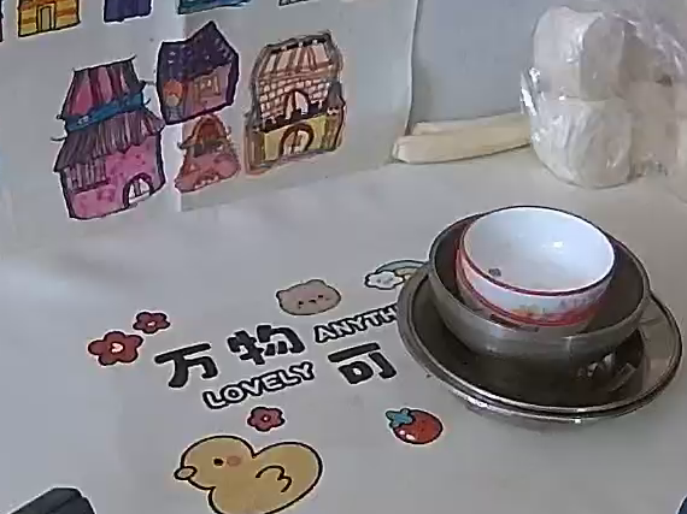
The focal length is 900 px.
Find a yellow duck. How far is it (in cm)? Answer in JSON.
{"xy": [247, 476], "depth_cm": 45.7}
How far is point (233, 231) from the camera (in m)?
0.642
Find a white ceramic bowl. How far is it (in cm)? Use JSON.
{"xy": [536, 265], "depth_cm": 51.8}
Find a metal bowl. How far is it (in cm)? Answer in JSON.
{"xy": [624, 309], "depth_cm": 49.6}
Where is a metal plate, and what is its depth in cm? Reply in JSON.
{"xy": [655, 373], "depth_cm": 51.1}
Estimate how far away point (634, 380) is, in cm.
50.5
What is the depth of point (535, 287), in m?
0.500
